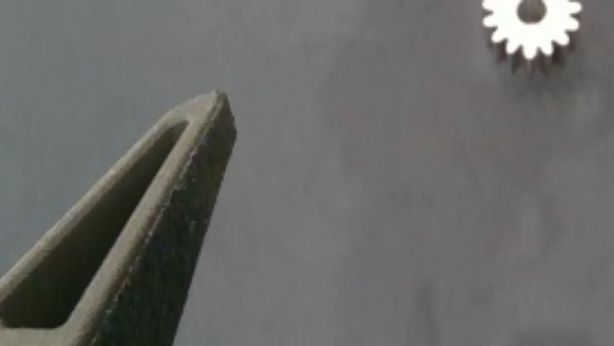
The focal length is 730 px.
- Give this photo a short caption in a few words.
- Gripper finger and a gear on a grey surface
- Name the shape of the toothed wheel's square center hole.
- The hole is round, not square.
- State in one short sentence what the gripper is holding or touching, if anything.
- The visible gripper finger isn't holding anything.
- Relative to the camera, is the spot at pixel 123,68 nearer than the spot at pixel 490,197?
- no
